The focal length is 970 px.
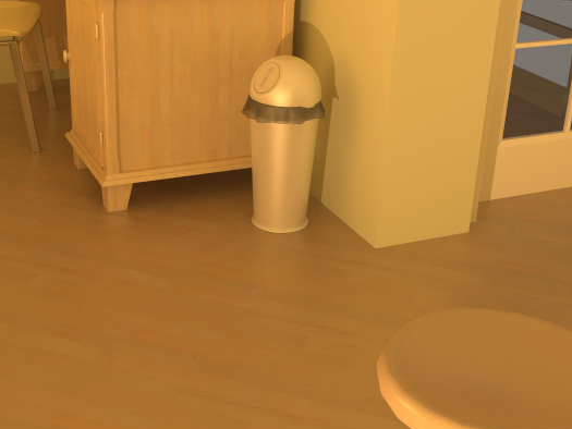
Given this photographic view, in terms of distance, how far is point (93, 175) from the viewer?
3353 mm

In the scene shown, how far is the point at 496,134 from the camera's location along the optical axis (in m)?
3.20

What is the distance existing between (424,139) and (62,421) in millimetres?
1348

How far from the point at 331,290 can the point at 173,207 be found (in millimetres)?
712

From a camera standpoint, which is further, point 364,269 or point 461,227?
point 461,227

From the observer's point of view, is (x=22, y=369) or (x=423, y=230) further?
(x=423, y=230)

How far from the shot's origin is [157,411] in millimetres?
2142

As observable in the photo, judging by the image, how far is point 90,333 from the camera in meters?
2.42

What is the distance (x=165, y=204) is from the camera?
3161mm

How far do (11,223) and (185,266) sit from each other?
0.61 meters

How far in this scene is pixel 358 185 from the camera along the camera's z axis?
2970 millimetres

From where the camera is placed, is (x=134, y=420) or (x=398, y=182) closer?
(x=134, y=420)

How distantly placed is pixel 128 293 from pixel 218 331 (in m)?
0.31

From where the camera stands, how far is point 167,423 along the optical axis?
211cm

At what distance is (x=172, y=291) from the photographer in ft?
8.65

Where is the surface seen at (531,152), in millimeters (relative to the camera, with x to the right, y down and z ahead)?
(836, -210, 3303)

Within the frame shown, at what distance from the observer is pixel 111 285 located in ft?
8.69

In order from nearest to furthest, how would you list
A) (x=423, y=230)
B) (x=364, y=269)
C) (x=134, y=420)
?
1. (x=134, y=420)
2. (x=364, y=269)
3. (x=423, y=230)

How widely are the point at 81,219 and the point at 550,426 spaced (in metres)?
2.05

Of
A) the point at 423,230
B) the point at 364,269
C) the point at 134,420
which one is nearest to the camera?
the point at 134,420

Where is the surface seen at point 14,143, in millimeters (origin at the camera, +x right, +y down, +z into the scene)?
(-1015, -267, 3606)

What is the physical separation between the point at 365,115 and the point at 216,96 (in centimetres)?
52

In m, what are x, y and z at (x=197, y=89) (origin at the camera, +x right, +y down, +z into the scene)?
(-0.28, -0.40, 3.07)
